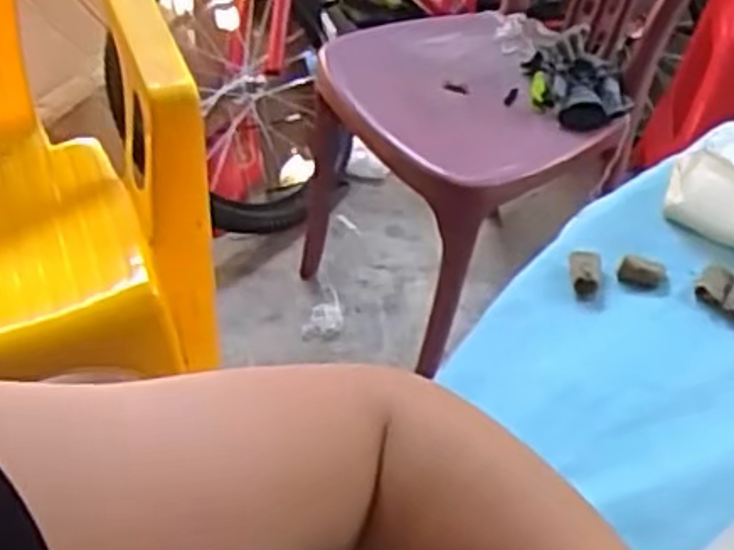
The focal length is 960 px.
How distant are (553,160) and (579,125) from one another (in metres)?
0.086

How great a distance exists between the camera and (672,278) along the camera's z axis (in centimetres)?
50.2

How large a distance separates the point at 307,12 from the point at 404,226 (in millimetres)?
499

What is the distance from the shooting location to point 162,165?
113.3 centimetres

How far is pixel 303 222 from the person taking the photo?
1.870 meters

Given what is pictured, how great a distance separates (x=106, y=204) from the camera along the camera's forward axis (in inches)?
47.66

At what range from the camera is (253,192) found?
73.21 inches

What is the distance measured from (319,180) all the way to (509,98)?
2.150 ft

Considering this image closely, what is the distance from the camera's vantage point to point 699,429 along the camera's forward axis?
0.433 m

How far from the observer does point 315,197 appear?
6.294 ft

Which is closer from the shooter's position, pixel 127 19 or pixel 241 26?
pixel 127 19

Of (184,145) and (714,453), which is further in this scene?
(184,145)

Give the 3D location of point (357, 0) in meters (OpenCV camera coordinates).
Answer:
(-0.021, -0.699, 2.461)

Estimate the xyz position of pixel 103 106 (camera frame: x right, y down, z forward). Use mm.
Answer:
(-468, -301, 1774)

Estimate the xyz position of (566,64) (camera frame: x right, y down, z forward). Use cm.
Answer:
(28.3, -29.9, 134.1)

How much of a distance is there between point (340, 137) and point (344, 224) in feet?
0.698

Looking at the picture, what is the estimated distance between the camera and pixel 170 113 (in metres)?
1.086

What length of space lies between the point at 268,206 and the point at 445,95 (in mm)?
563

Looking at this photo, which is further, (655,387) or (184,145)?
(184,145)

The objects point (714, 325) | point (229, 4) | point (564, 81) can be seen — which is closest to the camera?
point (714, 325)

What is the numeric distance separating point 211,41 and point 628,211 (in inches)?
58.70

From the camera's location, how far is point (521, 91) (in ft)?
4.561

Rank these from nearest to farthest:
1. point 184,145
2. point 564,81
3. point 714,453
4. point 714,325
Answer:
point 714,453, point 714,325, point 184,145, point 564,81
